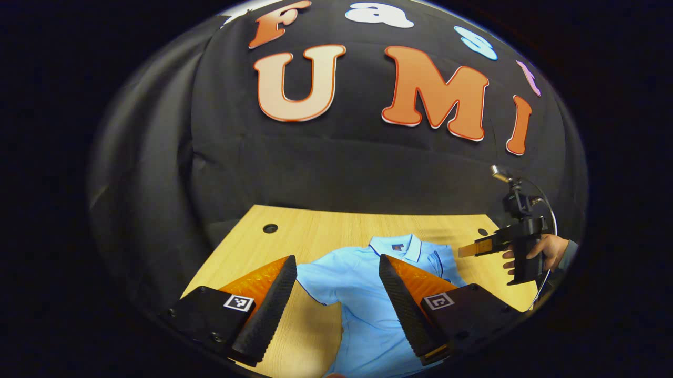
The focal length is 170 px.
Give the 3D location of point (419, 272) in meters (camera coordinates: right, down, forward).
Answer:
(0.066, 0.071, 0.107)

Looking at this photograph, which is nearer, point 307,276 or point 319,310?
point 319,310

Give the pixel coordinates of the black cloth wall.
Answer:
(341, 168)

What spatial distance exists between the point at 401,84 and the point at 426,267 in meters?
0.615

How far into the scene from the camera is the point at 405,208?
0.624 m

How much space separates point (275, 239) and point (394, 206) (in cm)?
45.7

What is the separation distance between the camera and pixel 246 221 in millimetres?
592

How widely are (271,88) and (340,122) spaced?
0.927 feet

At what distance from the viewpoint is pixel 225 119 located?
0.490 meters

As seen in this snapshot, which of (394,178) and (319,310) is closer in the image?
(319,310)

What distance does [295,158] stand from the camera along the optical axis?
56.7 cm

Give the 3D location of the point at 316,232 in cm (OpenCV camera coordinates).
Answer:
(-6.7, 15.1, 55.2)

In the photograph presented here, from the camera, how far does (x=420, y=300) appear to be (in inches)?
2.81

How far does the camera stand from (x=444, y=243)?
1.529 feet

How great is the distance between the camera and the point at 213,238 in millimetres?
592

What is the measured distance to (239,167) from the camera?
1.975 feet

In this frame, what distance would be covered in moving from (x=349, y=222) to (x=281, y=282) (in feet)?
1.691

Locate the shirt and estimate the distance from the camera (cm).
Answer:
(362, 310), 28.1 cm

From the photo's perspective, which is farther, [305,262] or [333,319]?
[305,262]
